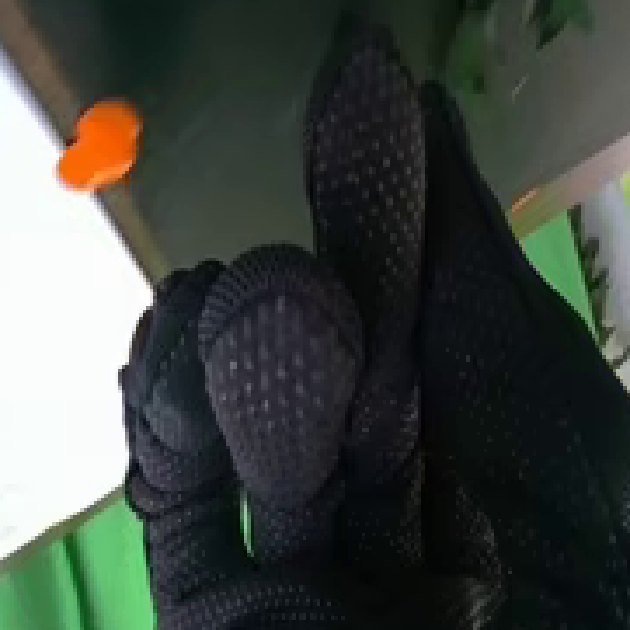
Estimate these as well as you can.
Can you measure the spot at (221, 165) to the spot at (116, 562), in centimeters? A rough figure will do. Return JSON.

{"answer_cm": 130}

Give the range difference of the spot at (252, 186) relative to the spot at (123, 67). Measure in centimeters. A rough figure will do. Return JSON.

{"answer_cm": 5}

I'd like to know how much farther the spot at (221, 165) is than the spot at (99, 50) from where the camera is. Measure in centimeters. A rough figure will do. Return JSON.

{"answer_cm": 4}

